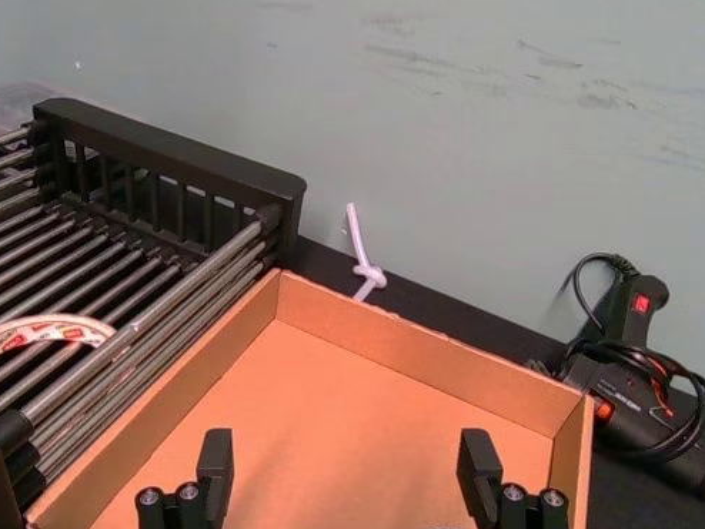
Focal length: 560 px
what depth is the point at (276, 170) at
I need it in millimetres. Approximately 358 mm.
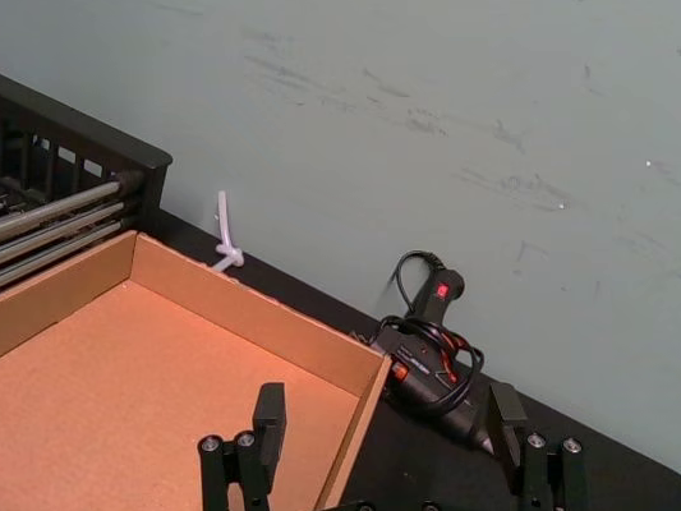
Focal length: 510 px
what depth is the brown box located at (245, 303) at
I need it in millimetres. Approximately 348 mm.
